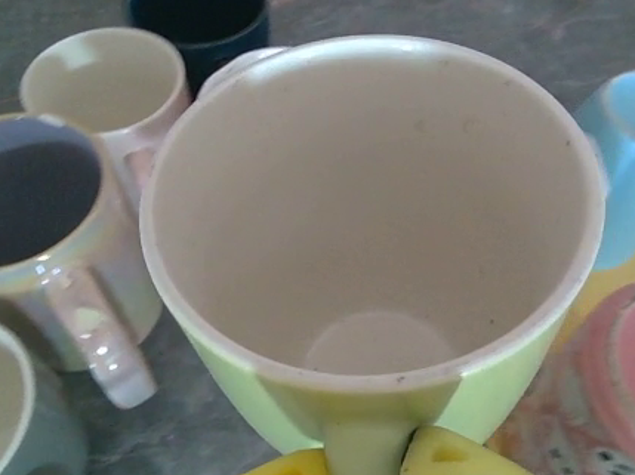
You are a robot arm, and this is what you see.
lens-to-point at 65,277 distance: 25 cm
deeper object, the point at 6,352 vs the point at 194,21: The point at 194,21
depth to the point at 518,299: 13 cm
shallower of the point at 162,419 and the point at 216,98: The point at 216,98
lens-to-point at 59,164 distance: 28 cm
